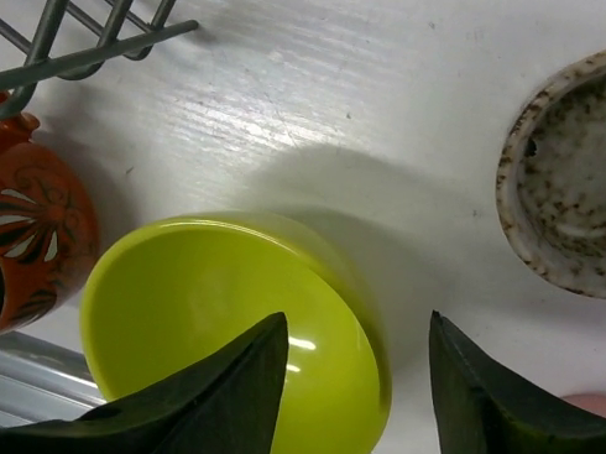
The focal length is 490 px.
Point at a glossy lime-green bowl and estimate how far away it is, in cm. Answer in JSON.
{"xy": [183, 285], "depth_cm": 18.8}
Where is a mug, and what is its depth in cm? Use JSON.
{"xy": [32, 220], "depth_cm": 17.4}
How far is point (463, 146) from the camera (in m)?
0.177
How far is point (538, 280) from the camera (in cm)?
19.2
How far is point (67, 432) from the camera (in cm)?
6.1
